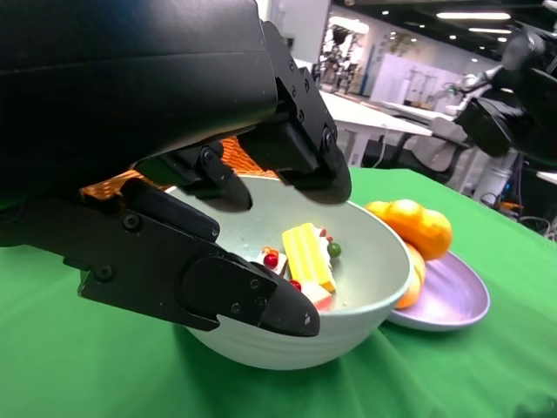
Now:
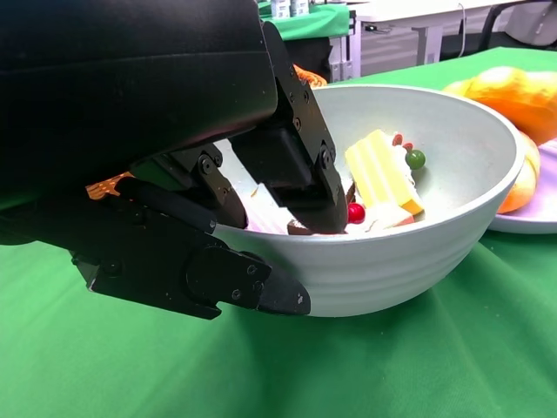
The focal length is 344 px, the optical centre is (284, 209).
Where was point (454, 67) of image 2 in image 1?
[373, 178]
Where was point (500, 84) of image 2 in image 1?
[408, 212]
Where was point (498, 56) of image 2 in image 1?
[406, 177]
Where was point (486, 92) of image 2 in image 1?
[398, 216]
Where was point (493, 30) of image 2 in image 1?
[404, 147]
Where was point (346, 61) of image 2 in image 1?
hidden
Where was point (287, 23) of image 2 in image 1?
hidden
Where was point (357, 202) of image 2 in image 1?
[294, 280]
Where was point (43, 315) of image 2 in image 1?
out of view
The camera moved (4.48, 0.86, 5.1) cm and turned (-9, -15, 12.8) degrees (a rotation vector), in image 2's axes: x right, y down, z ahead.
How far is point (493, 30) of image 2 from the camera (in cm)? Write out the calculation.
In image 1: (404, 147)
Lens distortion: small
Corrected for the turn = (404, 147) rotated by (9, 15, -12.8) degrees = (499, 34)
Parallax in x = 499 - 493 = 6 px, too small to triangulate
Depth by eye ≈ 169.8 cm
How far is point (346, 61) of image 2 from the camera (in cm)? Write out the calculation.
In image 1: hidden, so can't triangulate
Depth by eye ≈ 101.5 cm
